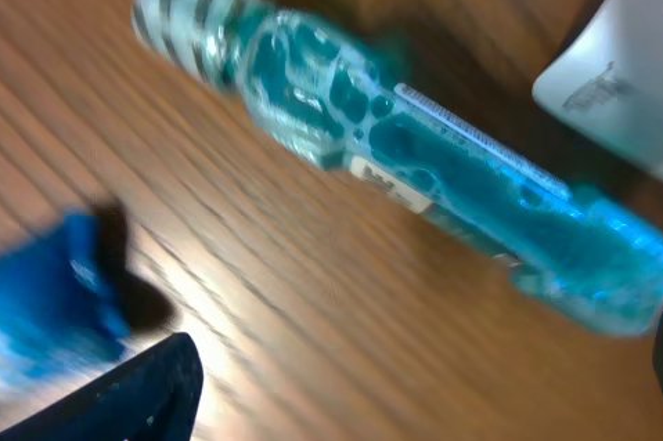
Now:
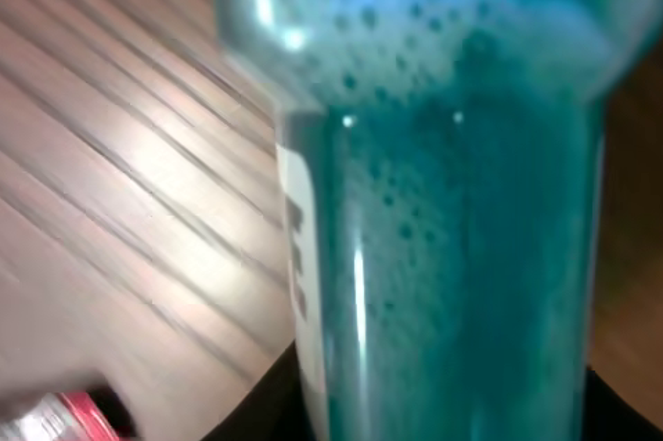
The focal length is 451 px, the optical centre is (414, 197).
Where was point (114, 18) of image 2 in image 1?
[435, 366]
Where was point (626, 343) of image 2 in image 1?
out of view
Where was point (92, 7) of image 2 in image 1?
[425, 361]
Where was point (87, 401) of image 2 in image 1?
out of view
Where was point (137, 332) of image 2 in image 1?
out of view
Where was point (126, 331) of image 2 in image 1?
out of view
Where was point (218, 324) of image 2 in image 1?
out of view
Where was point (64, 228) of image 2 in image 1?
out of view
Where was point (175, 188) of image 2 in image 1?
out of view
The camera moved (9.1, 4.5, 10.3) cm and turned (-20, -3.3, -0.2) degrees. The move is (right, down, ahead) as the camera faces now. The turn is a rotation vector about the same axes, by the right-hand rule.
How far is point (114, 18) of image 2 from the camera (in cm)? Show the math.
Same point in image 1: (435, 366)
Lens distortion: small
Corrected for the turn = (435, 366) rotated by (20, 3.3, 0.2) degrees = (459, 202)
Parallax in x = 459 - 114 = 345 px
Pixels from centre = 459 - 414 = 45 px
Depth = (focal length · move right - pixels from centre · move ahead) / parallax = (451 · 9.1 - 45 · 10.3) / 345 = (4104.1 - 463.5) / 345 = 3640.6 / 345 = 10.6 cm
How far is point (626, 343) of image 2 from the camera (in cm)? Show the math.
Same point in image 1: out of view, so can't triangulate
Depth by eye ≈ 14.2 cm
